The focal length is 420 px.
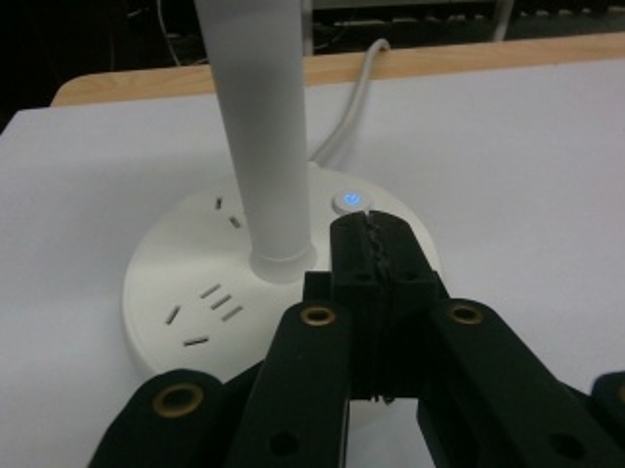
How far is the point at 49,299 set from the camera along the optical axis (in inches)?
7.09

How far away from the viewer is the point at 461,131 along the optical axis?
0.263 metres

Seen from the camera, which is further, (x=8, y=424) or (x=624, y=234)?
(x=624, y=234)

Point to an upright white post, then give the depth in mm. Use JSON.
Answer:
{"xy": [262, 125], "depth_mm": 106}

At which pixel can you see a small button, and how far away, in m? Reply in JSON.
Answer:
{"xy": [348, 199], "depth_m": 0.173}

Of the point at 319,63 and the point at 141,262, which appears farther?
the point at 319,63

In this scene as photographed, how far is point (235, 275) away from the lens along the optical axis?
0.149 m

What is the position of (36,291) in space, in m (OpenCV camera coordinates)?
(-0.118, 0.025, 0.183)

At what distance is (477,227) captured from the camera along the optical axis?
0.204 m

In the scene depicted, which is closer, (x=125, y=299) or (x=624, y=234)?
(x=125, y=299)

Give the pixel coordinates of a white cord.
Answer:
(356, 96)

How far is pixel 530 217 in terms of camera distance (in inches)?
8.20

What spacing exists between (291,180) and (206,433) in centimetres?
8.0

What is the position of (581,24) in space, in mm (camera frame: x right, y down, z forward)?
(1120, -876, 1716)

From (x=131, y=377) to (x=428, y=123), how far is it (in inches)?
8.62

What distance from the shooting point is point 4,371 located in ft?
0.516

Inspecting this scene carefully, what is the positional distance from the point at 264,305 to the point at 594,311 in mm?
135

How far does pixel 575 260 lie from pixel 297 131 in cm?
15.0

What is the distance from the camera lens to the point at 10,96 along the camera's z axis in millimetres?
1104

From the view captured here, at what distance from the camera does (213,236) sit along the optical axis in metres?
0.162
